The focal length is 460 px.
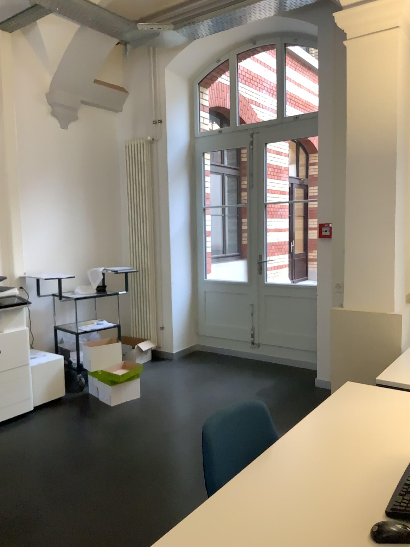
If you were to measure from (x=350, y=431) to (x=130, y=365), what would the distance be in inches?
112

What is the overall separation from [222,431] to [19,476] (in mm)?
1906

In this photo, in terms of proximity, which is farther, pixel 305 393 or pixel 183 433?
pixel 305 393

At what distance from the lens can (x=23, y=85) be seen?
15.3 feet

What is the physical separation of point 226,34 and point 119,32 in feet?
3.35

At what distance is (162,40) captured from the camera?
459 cm

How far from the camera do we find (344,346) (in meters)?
3.21

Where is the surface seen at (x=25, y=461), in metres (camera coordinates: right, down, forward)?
(-1.20, 1.30, 3.08)

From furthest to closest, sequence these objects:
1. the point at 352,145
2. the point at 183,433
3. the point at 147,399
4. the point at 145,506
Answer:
the point at 147,399 → the point at 183,433 → the point at 352,145 → the point at 145,506

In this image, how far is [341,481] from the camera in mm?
1454

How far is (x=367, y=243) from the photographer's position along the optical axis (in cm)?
310

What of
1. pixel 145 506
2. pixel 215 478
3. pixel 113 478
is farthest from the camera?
pixel 113 478

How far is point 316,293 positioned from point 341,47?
2352 mm

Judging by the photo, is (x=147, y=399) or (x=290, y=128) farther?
(x=290, y=128)

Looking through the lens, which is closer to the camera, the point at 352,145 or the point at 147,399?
the point at 352,145

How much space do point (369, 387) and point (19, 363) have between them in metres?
2.81

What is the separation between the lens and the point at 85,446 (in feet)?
10.7

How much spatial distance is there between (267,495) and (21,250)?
3.99 m

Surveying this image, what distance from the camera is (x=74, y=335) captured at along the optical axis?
15.3 ft

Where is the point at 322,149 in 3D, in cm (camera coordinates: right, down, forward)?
(95, -94, 366)

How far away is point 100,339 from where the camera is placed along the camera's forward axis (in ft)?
14.7

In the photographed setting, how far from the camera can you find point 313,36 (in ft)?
13.3

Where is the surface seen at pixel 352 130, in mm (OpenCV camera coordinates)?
(1006, -931, 3109)
